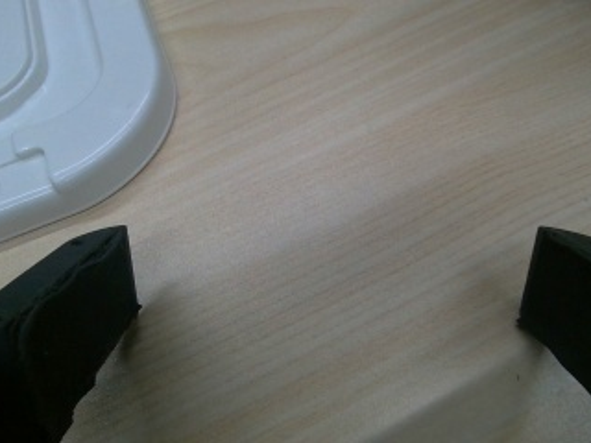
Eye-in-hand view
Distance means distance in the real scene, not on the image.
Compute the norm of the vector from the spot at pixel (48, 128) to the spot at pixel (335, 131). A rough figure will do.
8cm

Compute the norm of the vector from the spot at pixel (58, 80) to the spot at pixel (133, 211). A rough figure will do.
5cm

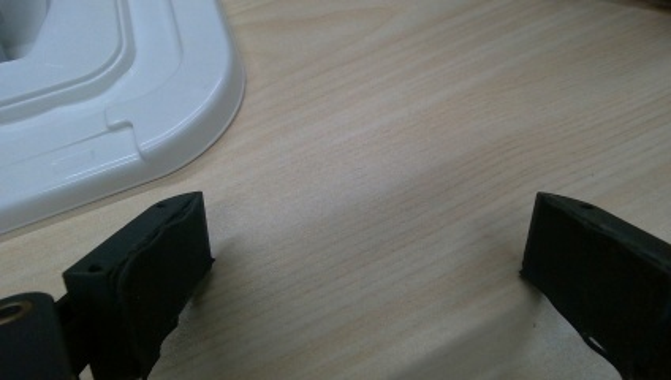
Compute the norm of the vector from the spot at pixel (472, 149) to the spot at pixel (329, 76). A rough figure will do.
6cm

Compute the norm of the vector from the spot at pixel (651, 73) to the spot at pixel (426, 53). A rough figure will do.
9cm

